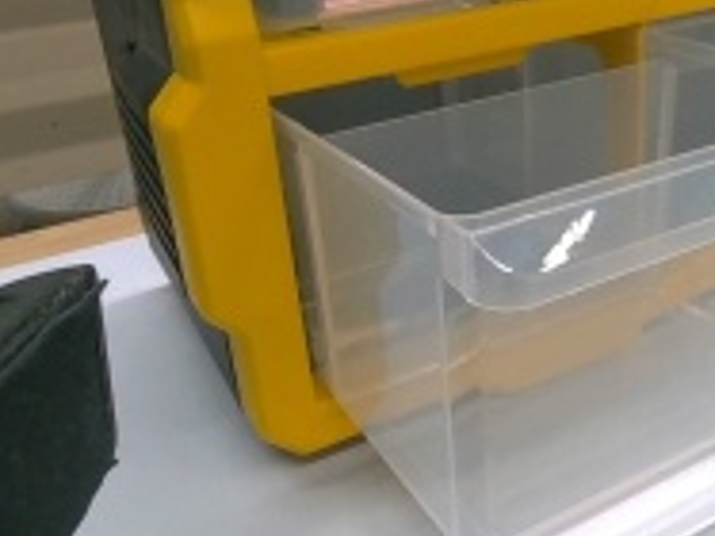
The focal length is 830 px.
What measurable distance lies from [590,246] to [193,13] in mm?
101

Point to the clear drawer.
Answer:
(598, 289)

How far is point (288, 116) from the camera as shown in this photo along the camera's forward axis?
0.208 metres

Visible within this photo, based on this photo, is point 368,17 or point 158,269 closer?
point 368,17

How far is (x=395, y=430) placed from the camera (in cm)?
19.1

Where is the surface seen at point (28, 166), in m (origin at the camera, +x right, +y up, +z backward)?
(-0.516, 0.161, -1.344)

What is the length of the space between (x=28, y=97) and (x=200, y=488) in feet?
3.953

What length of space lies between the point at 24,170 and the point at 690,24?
126.7 cm

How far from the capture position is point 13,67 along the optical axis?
1285 mm

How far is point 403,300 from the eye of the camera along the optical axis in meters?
0.164

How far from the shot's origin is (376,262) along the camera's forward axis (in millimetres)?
171

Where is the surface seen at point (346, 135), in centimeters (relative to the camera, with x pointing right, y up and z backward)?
(-0.2, 3.3, -20.4)

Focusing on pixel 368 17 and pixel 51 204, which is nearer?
pixel 368 17

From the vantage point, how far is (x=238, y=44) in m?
0.186

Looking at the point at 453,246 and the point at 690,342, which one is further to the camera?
the point at 690,342

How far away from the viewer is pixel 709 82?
0.222 metres

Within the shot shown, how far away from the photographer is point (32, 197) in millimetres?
1365

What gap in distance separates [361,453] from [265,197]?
0.289ft
